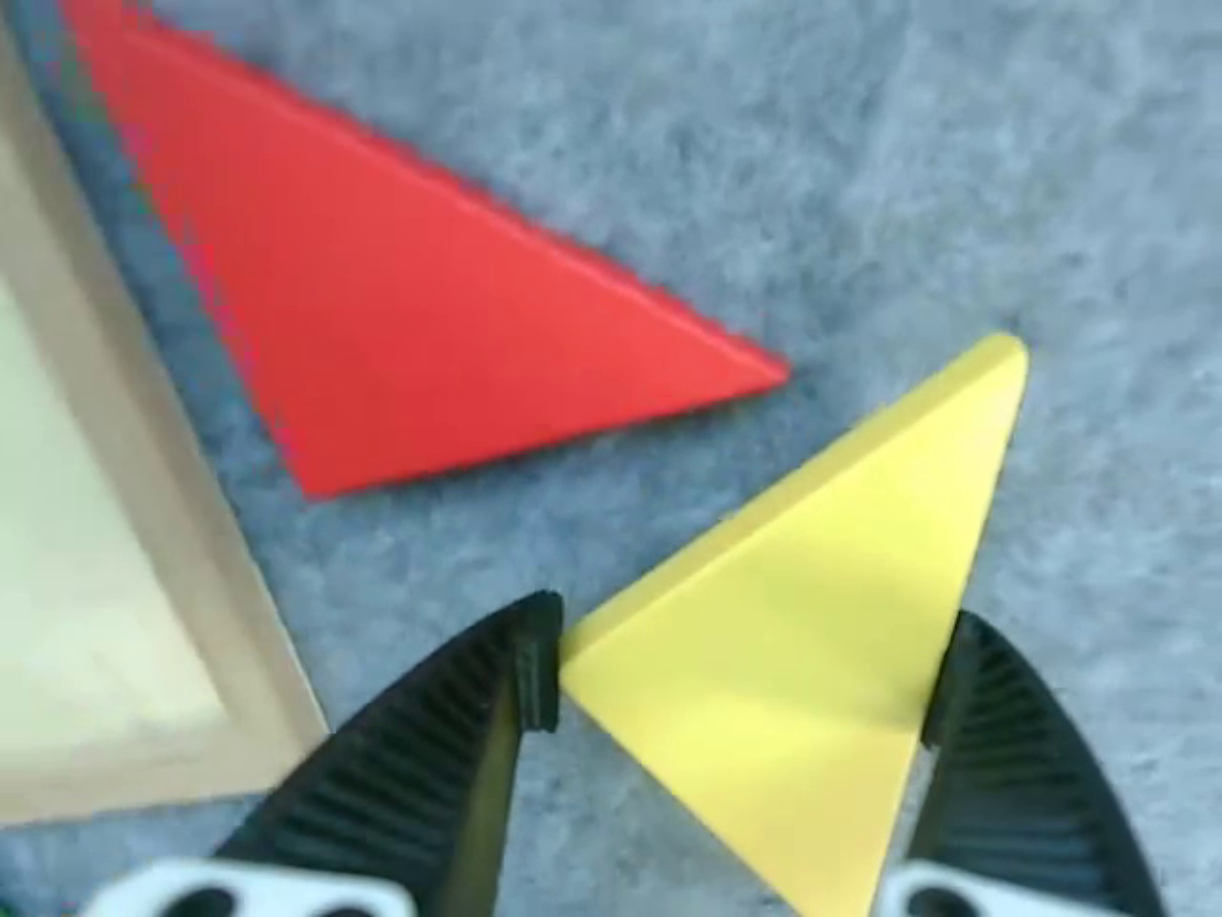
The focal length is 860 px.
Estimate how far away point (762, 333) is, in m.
0.116
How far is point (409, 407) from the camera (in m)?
0.113
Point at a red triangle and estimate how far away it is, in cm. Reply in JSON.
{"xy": [413, 333], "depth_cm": 10.9}
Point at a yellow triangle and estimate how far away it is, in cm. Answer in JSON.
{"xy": [760, 669], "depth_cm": 11.3}
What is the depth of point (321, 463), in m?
0.117
